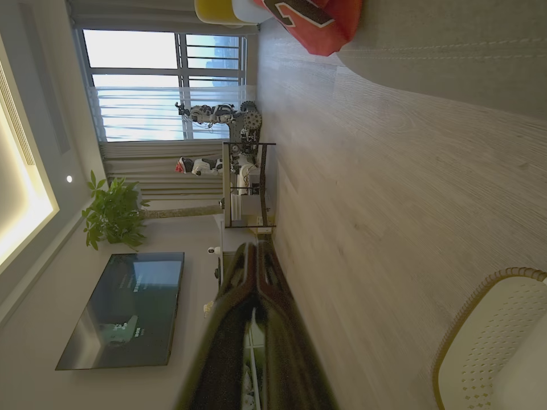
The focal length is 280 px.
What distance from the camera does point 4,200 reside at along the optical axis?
2.63 meters

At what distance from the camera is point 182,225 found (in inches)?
132.91

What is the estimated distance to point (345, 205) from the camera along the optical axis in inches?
45.47

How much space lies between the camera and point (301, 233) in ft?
5.87

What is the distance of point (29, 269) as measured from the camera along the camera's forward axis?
2.70 metres

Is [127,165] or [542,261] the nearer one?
[542,261]

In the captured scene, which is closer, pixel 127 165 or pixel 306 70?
pixel 306 70

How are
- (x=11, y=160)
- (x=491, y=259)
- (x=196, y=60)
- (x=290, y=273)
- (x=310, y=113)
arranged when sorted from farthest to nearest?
(x=196, y=60) > (x=11, y=160) > (x=290, y=273) > (x=310, y=113) > (x=491, y=259)

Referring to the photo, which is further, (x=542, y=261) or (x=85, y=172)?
(x=85, y=172)

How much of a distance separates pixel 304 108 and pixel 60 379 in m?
2.56

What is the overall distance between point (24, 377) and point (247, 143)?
3.02 meters

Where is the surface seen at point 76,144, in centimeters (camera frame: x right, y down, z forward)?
(-262.1, -80.0, 355.3)

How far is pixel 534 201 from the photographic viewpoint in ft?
1.51

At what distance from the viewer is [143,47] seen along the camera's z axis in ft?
10.84

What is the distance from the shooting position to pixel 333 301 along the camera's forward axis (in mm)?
1311

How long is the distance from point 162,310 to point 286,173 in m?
1.55

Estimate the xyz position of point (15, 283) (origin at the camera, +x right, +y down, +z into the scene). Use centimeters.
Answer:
(-249.8, 76.8, 252.0)

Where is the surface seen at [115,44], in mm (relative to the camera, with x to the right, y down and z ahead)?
(-1898, -1947, 3243)

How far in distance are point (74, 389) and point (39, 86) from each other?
3.13m

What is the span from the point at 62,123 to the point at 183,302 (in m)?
2.83

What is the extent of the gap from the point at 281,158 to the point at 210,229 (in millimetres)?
1456

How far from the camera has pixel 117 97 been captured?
353.1 cm

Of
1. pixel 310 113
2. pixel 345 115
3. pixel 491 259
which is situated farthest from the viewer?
pixel 310 113
